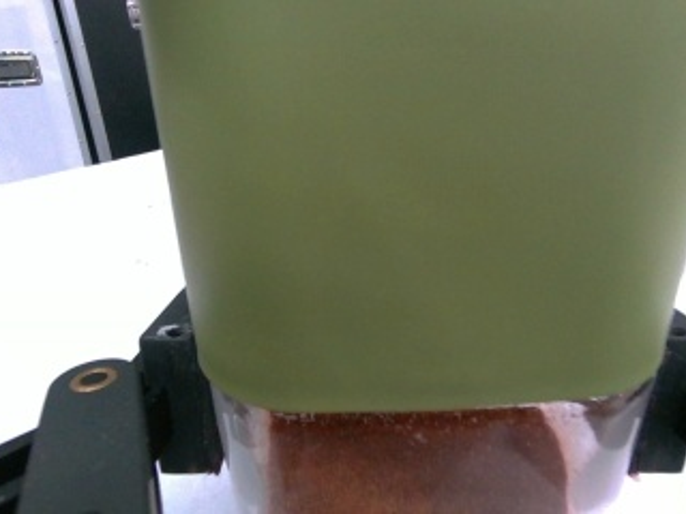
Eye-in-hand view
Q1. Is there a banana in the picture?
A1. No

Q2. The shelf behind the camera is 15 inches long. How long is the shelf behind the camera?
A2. 15 inches

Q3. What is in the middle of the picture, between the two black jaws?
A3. It is a clear container with a green lid and something reddish-brown inside.

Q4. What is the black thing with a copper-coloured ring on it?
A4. Part of the gripper

Q5. Could you tell me how far apart the jar near 442,193 and the spot at 22,354 really are?
A5. ~22 cm

Q6. What's the depth to the jar near 442,193?
A6. 4 cm from the camera.

